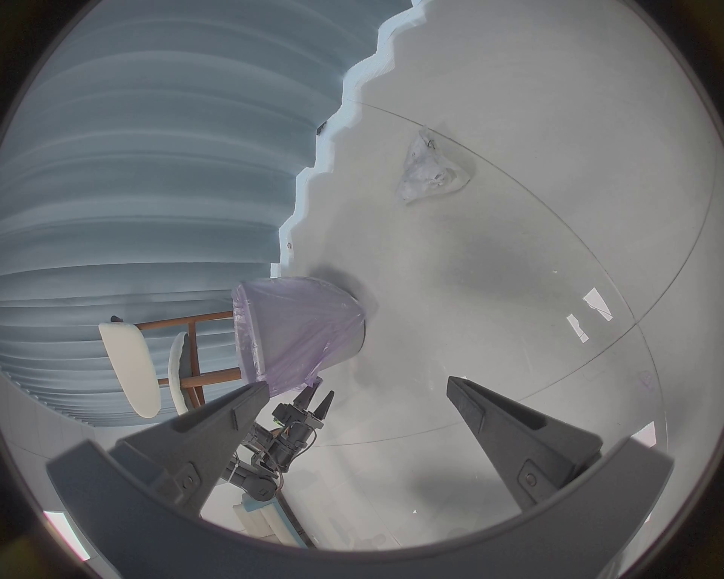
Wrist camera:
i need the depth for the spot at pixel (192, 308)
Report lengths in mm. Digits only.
725

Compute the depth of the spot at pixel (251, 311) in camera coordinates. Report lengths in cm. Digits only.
25.7

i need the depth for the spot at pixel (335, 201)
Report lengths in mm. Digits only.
481

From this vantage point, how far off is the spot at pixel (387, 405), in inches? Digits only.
14.9

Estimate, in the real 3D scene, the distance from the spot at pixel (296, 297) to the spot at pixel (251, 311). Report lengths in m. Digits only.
0.077

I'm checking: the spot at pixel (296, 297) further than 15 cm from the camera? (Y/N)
Y

